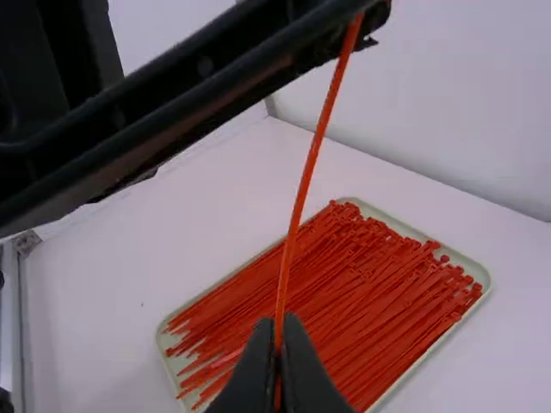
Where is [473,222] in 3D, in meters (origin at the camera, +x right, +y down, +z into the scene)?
(0.284, 0.017, 0.482)

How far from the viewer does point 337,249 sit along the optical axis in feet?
1.607

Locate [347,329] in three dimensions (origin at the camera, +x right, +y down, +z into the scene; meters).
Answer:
(0.083, 0.140, 0.397)

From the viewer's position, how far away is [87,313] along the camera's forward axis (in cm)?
52.3

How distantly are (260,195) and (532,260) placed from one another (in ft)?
1.410

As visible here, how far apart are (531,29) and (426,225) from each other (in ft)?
0.868

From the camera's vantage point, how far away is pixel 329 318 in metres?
0.412

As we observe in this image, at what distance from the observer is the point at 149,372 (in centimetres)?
42.2

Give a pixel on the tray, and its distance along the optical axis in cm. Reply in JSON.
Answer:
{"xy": [483, 274], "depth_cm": 40.9}

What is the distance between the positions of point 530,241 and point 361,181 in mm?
268

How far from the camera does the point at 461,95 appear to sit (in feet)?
1.566

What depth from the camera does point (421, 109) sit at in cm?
54.5

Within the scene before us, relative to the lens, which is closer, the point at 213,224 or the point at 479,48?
the point at 479,48

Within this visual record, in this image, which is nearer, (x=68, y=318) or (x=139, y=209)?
(x=68, y=318)

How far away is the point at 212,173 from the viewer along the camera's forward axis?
75.8cm

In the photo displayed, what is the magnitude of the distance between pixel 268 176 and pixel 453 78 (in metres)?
0.365

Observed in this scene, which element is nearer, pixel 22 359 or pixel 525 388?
pixel 525 388

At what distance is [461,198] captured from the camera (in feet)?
1.720
